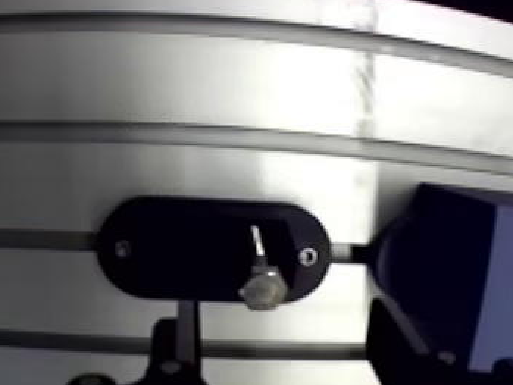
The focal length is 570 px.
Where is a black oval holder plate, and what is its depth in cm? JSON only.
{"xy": [172, 241], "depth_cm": 24.1}
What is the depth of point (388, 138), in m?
0.246
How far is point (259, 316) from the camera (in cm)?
26.6
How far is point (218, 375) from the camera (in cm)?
27.3
